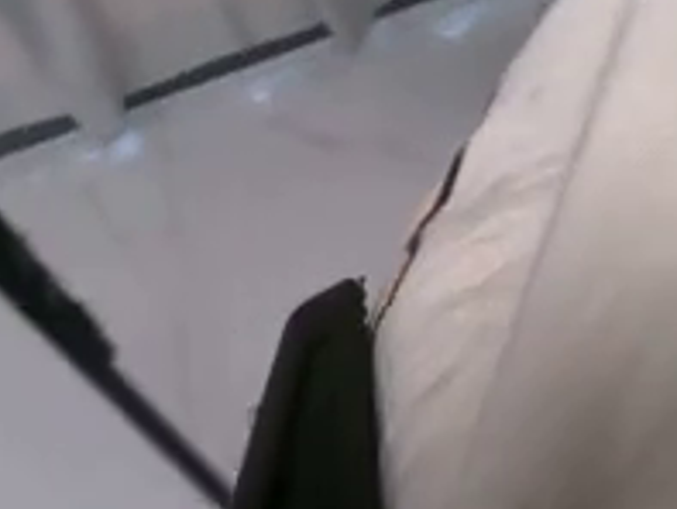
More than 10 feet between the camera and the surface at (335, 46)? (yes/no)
no
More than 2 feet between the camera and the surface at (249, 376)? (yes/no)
yes
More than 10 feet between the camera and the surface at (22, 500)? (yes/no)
no
